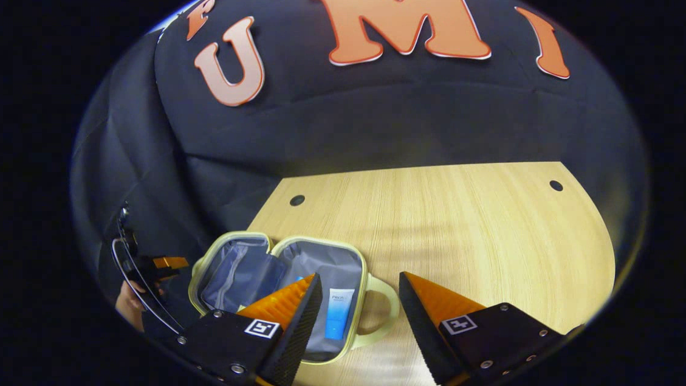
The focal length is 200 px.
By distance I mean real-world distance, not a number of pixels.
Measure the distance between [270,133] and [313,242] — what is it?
0.384 m

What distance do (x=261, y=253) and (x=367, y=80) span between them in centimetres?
51.5

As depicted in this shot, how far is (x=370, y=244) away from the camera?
1.433ft

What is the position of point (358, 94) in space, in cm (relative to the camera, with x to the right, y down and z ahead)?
(3.3, -26.1, 40.2)

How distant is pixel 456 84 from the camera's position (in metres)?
0.317

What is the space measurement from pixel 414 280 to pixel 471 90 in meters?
0.461

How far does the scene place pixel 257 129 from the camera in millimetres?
528

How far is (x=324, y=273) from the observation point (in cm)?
38.6

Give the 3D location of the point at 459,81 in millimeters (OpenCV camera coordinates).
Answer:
(254, -284, 307)

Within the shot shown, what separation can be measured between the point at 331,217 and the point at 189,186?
666 millimetres

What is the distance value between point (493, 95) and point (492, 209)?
1.088 ft

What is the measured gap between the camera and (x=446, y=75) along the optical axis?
30.7cm

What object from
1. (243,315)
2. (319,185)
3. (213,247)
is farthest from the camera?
(319,185)

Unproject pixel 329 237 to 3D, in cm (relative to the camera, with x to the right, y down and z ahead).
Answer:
(-3.5, 13.0, 48.4)

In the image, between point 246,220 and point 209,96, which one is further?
point 246,220

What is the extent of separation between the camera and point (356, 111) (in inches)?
17.43

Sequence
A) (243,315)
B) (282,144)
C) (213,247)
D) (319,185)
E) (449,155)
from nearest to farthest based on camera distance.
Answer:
(243,315) → (213,247) → (449,155) → (282,144) → (319,185)

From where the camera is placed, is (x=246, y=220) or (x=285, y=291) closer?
(x=285, y=291)

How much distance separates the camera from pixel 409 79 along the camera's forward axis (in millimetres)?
344

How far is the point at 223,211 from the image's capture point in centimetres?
78.6

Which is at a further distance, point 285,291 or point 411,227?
point 411,227

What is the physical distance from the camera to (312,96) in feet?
1.385

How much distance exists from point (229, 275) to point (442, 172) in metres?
0.694
